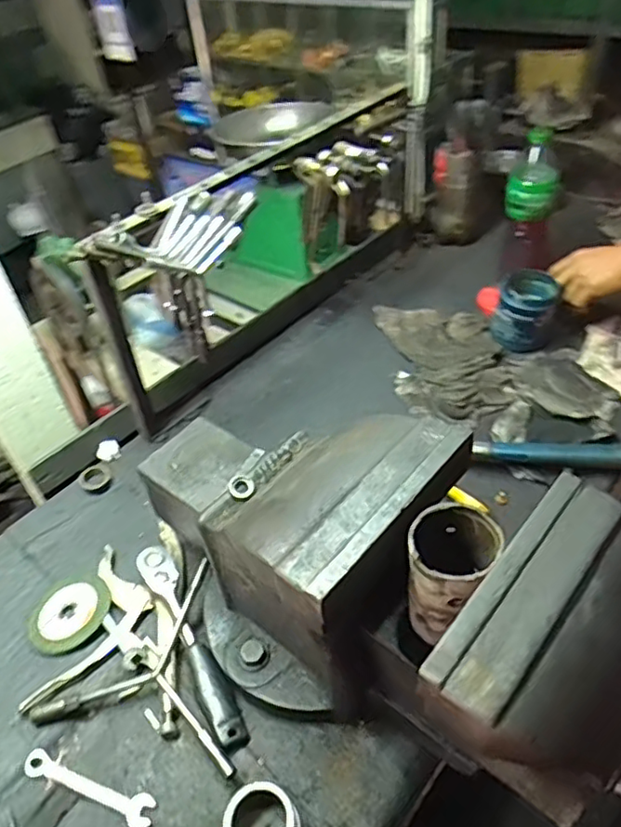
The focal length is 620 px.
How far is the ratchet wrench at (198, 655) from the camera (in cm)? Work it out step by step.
Edge pixels: (147, 547), (239, 748)
Actual span parallel to the image plane: about 24.0 cm
Span in the image = sqrt((239 - 147)^2 + (748 - 547)^2) = 221 px
Distance = focal length * actual span / span in the image = 620 * 24.0 / 221 = 67.3 cm
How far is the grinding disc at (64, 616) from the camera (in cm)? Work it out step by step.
Edge pixels: (36, 649), (103, 582)
Actual span parallel to the image plane: about 11.1 cm
Span in the image = sqrt((103 - 36)^2 + (649 - 582)^2) = 95 px
Distance = focal length * actual span / span in the image = 620 * 11.1 / 95 = 72.4 cm
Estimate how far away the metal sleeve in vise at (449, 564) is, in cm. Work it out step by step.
Edge pixels: (490, 515), (411, 625)
Actual span parallel to the image plane: about 10.4 cm
Span in the image = sqrt((490 - 411)^2 + (625 - 515)^2) = 135 px
Distance = focal length * actual span / span in the image = 620 * 10.4 / 135 = 47.8 cm
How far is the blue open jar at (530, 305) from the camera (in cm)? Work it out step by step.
Edge pixels: (538, 270), (511, 352)
Actual span parallel to the image plane: about 13.8 cm
Span in the image = sqrt((538 - 511)^2 + (352 - 270)^2) = 86 px
Distance = focal length * actual span / span in the image = 620 * 13.8 / 86 = 99.5 cm
